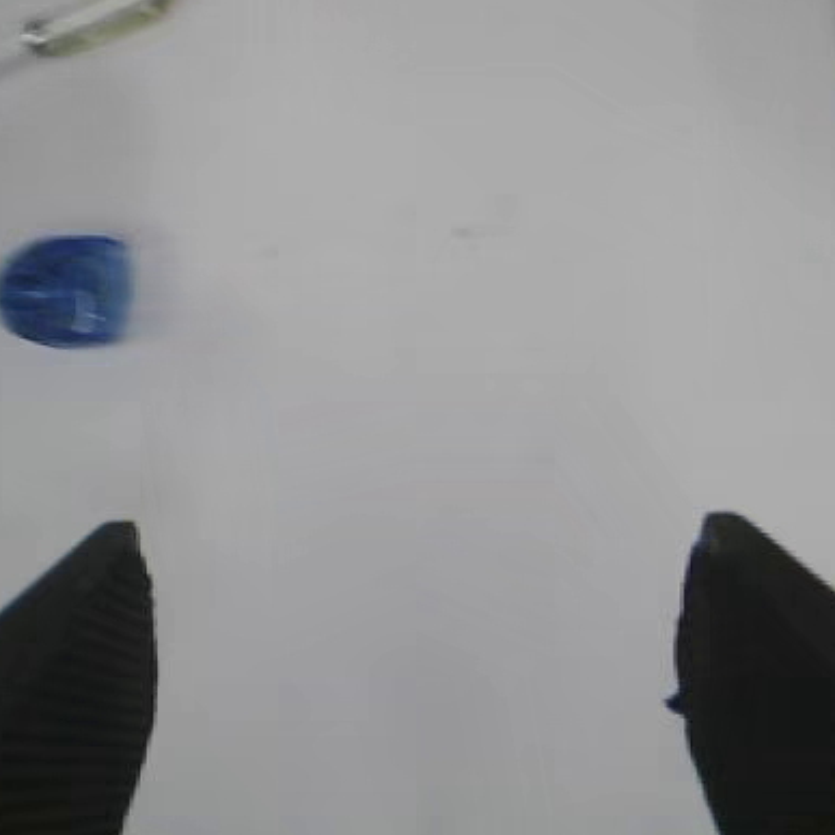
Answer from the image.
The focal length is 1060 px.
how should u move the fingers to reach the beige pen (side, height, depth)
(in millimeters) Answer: left by 113, up by 13, forward by 288
